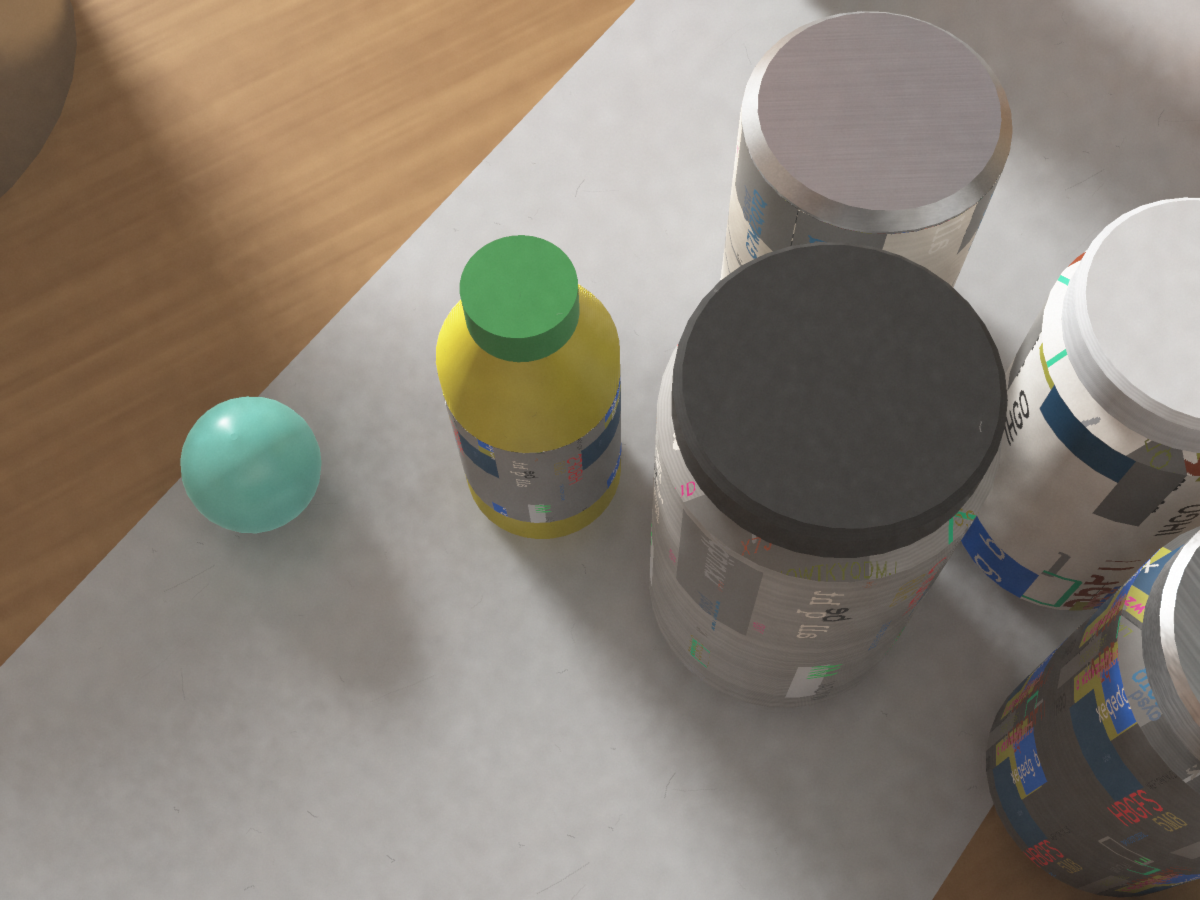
how far away is the bottle near (532, 389) from the camera in this shot
Answer:
364 mm.
I'd like to know the distance between the bottle near (532, 389) and the jar near (816, 466).
Answer:
94 mm.
Camera distance of the can near (868, 142)?
Answer:
374 mm.
Work out how far the jar near (816, 466) is from the camera's viewpoint.
Answer:
298 mm.
How far apart, point to point, are the can near (868, 142) and the ball near (250, 464)?
Answer:
201 mm.
Determine whether point (661, 623) is located at a distance greater than 180 mm from the camera. Answer yes or no.
Answer:
Yes.
For point (805, 487) and point (825, 52), whose distance to the camera is larger?
Answer:
Point (825, 52).
